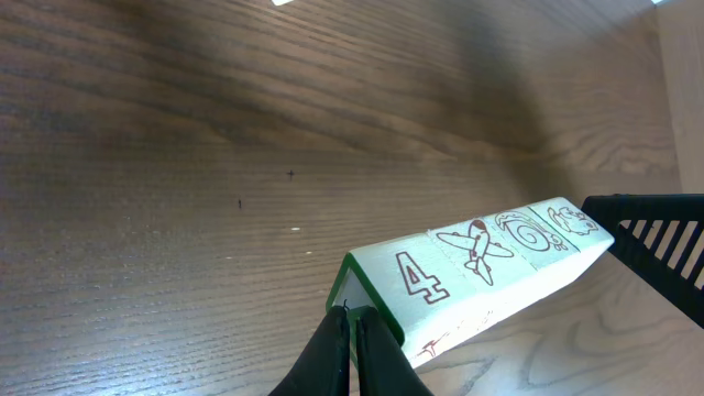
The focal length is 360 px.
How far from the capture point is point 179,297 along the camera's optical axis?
18.7 centimetres

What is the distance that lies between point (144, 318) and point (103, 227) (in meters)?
0.049

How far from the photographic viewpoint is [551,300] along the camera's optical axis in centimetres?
38.2

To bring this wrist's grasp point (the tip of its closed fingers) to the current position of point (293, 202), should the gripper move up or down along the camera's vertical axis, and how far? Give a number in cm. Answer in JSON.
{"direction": "up", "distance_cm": 3.1}

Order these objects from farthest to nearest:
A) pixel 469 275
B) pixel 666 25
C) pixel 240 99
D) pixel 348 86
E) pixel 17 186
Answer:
1. pixel 666 25
2. pixel 348 86
3. pixel 240 99
4. pixel 17 186
5. pixel 469 275

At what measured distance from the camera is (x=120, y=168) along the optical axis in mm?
178

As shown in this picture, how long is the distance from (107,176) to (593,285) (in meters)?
0.510

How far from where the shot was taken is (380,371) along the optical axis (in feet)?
0.201

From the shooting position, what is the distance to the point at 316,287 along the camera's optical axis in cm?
23.1

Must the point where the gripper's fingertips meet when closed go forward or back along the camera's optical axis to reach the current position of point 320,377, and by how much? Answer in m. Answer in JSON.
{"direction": "back", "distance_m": 0.036}

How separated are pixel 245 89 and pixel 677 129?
837 millimetres

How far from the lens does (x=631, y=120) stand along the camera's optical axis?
0.567 m

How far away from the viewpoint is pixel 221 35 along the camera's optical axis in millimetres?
213

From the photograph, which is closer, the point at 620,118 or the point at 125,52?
the point at 125,52

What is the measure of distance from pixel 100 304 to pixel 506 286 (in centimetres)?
17.9

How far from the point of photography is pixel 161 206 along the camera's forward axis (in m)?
0.186

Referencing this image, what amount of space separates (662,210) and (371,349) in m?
0.142

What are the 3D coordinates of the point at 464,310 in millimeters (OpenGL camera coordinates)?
(30, -31, -98)

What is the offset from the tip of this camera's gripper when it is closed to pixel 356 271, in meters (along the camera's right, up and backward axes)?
(0.002, 0.014, -0.004)

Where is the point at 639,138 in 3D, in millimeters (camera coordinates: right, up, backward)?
(466, 100, -578)

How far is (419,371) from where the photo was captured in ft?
0.894

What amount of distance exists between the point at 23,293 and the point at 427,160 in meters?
0.261

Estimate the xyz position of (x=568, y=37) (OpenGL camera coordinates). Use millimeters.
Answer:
(283, 214, -469)

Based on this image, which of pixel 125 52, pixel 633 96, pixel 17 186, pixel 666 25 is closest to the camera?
pixel 17 186

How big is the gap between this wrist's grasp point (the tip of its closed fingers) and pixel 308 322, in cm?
14.1

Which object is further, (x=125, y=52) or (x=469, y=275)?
(x=125, y=52)

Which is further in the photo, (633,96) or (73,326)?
(633,96)
